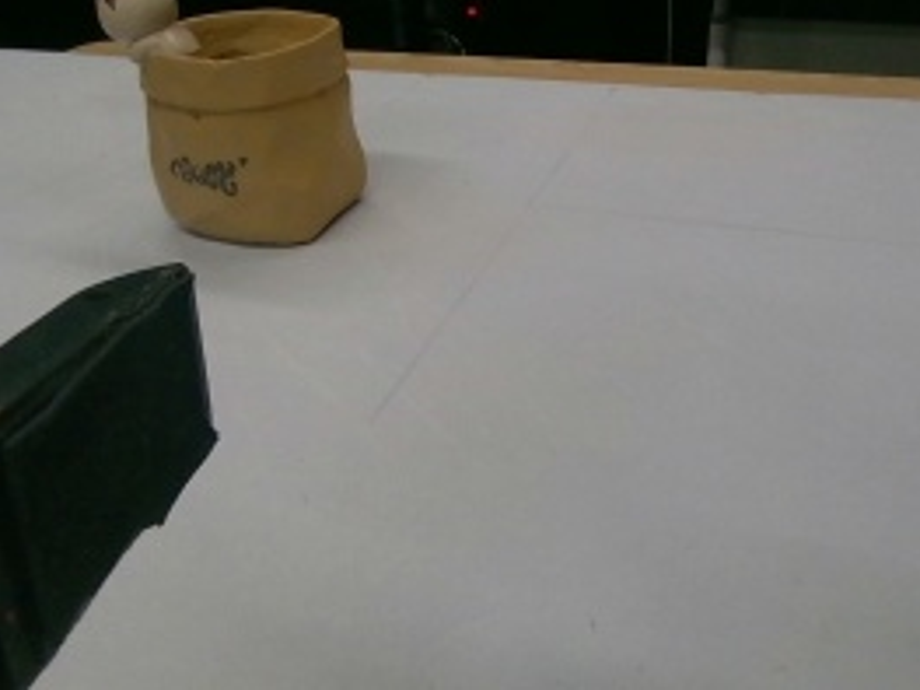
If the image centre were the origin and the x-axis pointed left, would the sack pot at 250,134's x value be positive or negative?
positive
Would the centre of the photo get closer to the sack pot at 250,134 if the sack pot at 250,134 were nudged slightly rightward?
yes
